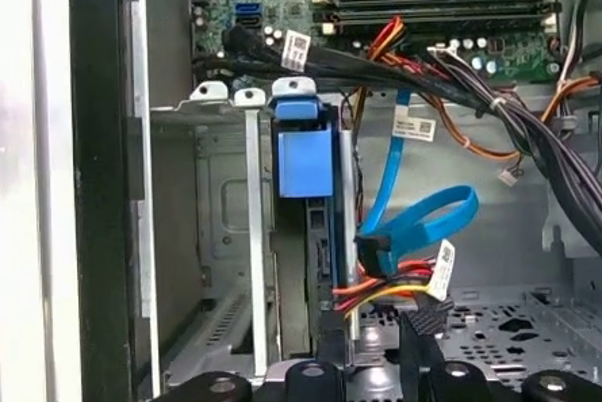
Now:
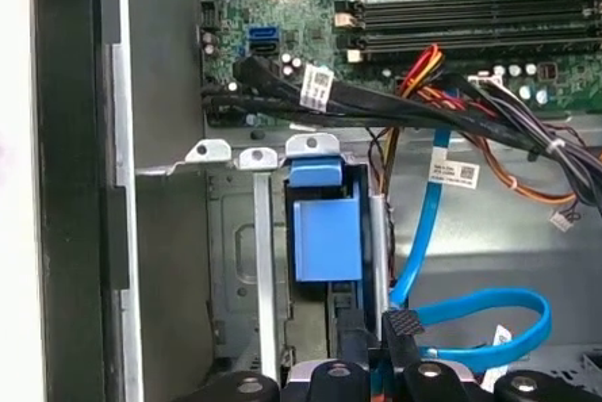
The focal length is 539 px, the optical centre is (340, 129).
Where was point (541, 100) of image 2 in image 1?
[491, 70]
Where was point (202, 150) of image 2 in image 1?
[203, 91]
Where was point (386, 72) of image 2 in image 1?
[356, 43]
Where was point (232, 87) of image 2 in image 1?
[219, 55]
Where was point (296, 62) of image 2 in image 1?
[277, 34]
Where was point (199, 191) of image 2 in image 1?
[189, 149]
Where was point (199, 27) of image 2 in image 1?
[190, 2]
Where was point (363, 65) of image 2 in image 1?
[336, 37]
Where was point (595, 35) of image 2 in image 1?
[536, 13]
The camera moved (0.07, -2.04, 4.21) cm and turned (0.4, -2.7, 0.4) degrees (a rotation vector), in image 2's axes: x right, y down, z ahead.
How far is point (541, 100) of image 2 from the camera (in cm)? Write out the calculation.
Same point in image 1: (491, 70)
Lens distortion: small
With the camera's turn undone = (491, 70) rotated by (-0.4, 2.7, -0.4) degrees = (518, 72)
Shift in y = 72 - 100 = -28 px
Pixels from centre = 72 - 129 = -57 px
Depth = (focal length * move down - pixels from centre * move ahead) / shift = (539 * (-2.04) - (-57) * 4.21) / (-28) = (-1099.56 - (-239.97)) / (-28) = -859.59 / (-28) = 30.7 cm
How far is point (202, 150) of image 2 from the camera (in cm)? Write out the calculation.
Same point in image 1: (203, 91)
Lens distortion: small
With the camera's turn undone = (203, 91) rotated by (-0.4, 2.7, -0.4) degrees = (230, 96)
Shift in y = 96 - 150 = -54 px
Pixels from centre = 96 - 129 = -33 px
Depth = (focal length * move down - pixels from centre * move ahead) / shift = (539 * (-2.04) - (-33) * 4.21) / (-54) = (-1099.56 - (-138.93)) / (-54) = -960.63 / (-54) = 17.8 cm
